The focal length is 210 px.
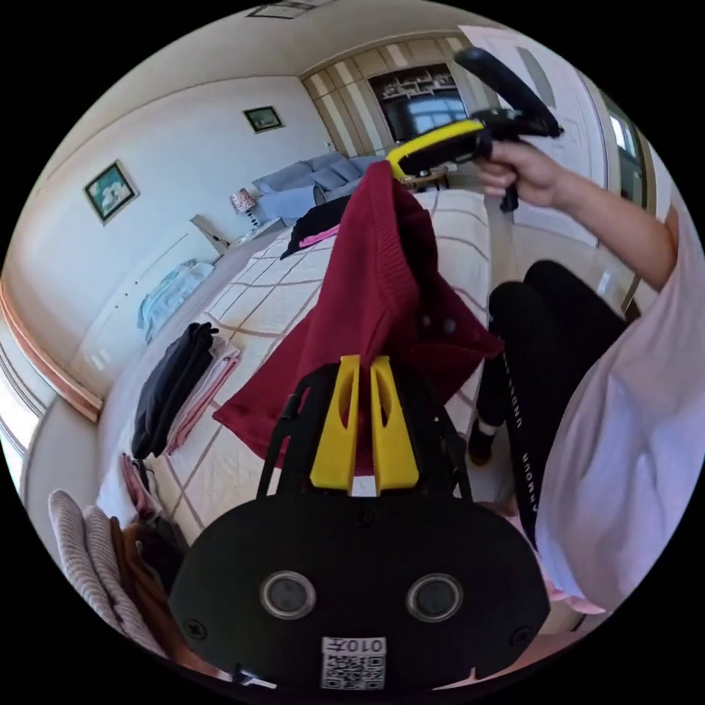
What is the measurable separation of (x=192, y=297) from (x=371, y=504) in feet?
4.829

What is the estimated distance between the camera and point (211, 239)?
1483 millimetres

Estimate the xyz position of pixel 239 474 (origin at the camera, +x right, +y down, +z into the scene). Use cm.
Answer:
(-15.6, 15.5, 22.9)

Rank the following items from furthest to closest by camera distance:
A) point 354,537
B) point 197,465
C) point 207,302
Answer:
point 207,302 > point 197,465 > point 354,537

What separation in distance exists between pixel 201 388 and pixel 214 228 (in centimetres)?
211.5

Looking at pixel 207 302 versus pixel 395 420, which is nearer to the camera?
pixel 395 420

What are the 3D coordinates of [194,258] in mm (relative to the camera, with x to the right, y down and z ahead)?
(-1435, -903, 1383)

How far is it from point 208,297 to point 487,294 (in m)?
1.070

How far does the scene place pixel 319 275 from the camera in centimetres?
46.8

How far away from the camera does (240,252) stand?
110.8 centimetres

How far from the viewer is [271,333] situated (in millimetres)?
393

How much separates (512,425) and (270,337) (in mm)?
455

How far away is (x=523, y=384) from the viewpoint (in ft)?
0.831

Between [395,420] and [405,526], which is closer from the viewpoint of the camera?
[405,526]

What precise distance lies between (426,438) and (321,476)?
0.135 feet

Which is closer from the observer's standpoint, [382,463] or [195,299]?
[382,463]

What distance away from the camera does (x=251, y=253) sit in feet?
3.096

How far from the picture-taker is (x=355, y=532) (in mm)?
43

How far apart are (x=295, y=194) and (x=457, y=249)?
1.773 meters

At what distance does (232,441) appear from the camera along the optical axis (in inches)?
10.42

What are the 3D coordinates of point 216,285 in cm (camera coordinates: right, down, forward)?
(-70.6, -38.0, 87.7)

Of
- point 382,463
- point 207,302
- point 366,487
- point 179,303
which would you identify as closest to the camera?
point 382,463

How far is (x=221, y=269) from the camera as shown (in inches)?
42.71
